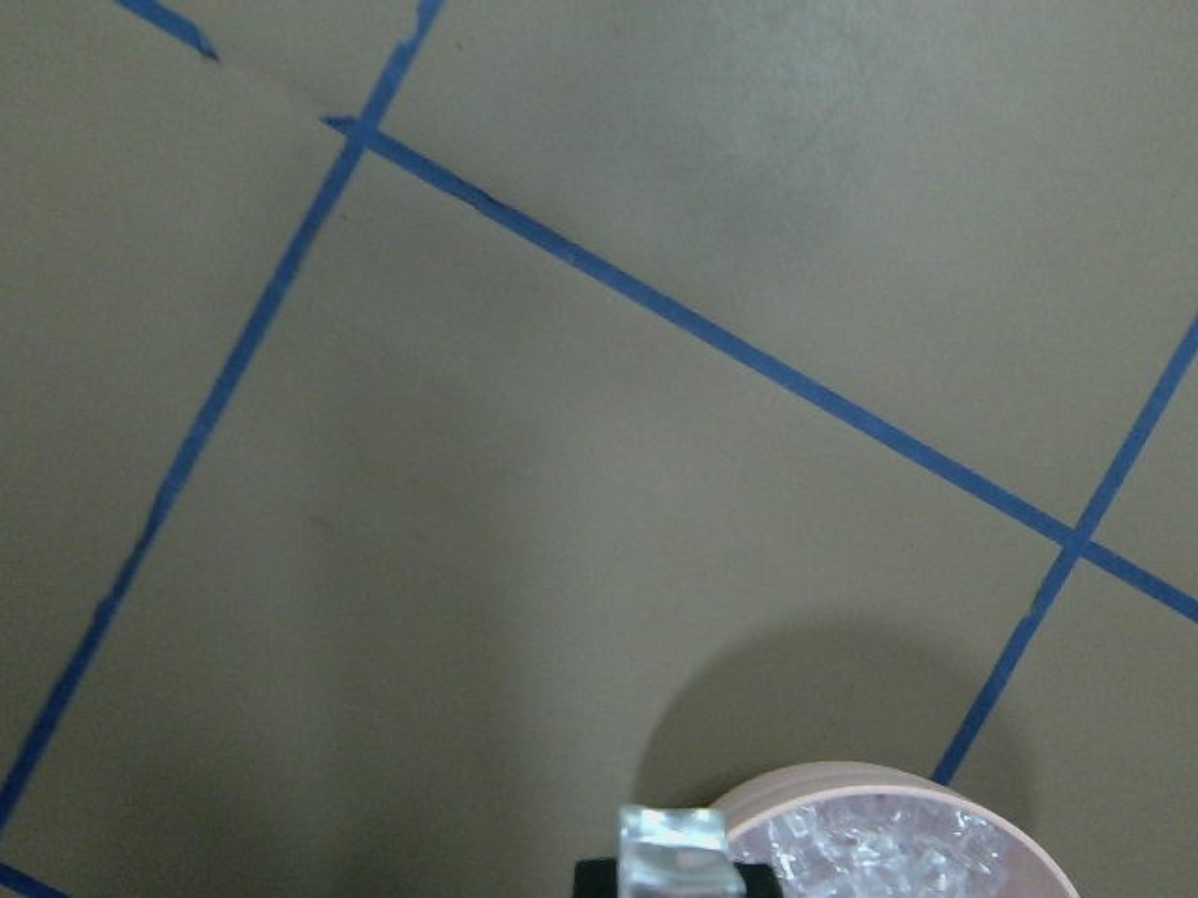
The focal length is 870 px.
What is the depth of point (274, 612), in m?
0.417
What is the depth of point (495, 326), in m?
0.414
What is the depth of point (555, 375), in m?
0.417
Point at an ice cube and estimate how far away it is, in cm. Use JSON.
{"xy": [674, 846], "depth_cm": 15.5}
